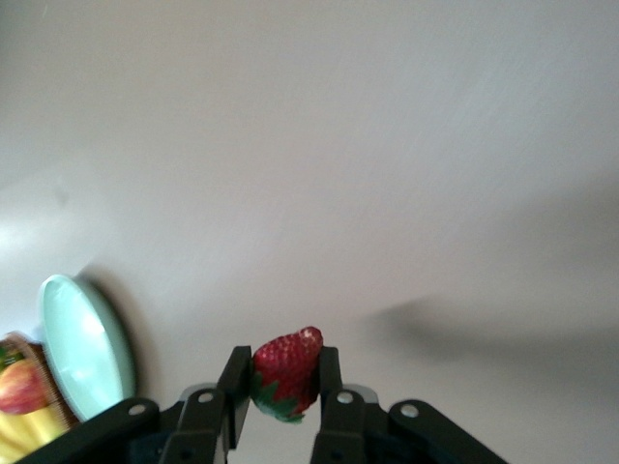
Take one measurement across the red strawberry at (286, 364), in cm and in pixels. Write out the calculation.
Real size ≈ 3.2 cm
Opposite edges: (281, 420), (289, 335)
Apparent size = √((289 - 281)² + (420 - 335)²) = 85 px
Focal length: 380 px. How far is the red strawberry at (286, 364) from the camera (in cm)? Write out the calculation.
Depth = focal length × real size / apparent size = 380 × 3.2 / 85 = 14.3 cm
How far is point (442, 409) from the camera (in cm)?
20.7
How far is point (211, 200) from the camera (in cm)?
29.0
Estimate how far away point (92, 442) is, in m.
0.10
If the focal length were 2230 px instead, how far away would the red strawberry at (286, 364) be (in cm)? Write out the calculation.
Depth = focal length × real size / apparent size = 2230 × 3.2 / 85 = 84.0 cm
